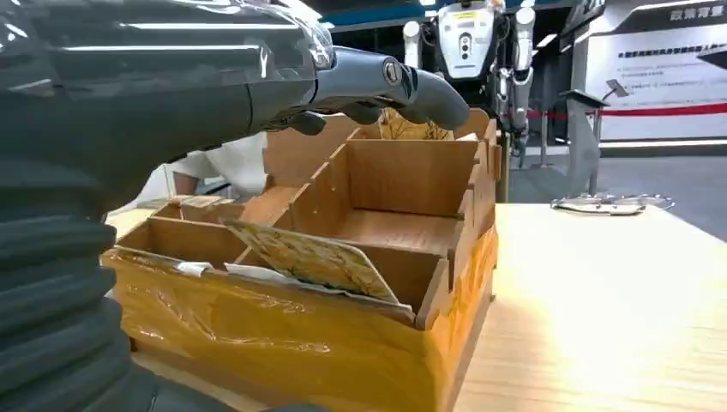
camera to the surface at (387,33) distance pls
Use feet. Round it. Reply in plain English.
As far as I can tell, the surface at (387,33) is 22 feet from the camera.
